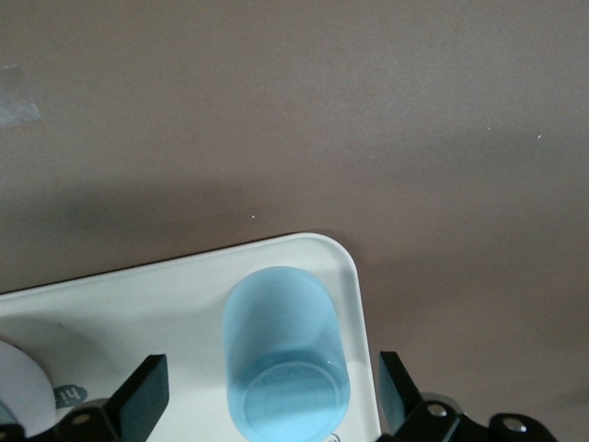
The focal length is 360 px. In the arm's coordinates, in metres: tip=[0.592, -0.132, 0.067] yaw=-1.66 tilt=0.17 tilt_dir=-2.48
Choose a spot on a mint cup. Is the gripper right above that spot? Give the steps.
Mint cup: pixel (285, 361)
Spot straight below the gripper: (274, 359)
Gap right in the image: about 0.003 m
Gap up in the image: about 0.009 m
Image right, in the arm's axes = (cos(yaw), sin(yaw)) = (cos(-1.66), sin(-1.66)) = (-0.089, -0.996)
Image up, in the arm's axes = (-sin(yaw), cos(yaw)) = (0.996, -0.089)
Move = gap right * image right + gap up * image up = 0.003 * (-0.089, -0.996) + 0.009 * (0.996, -0.089) = (0.009, -0.004) m
New position = tip + move = (0.592, -0.132) + (0.009, -0.004) = (0.601, -0.136) m
Distance to move = sqrt(0.009^2 + (-0.004)^2) = 0.010 m
Lined up (within 0.02 m)? 0.010 < 0.02, so yes
